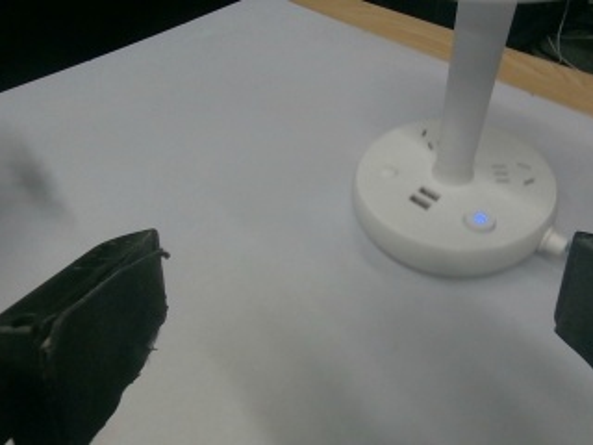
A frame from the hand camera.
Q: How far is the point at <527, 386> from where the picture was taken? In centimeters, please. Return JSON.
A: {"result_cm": 18}
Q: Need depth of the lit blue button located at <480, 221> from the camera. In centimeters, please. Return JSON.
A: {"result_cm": 21}
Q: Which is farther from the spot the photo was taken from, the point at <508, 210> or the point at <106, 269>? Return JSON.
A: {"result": "point at <508, 210>"}
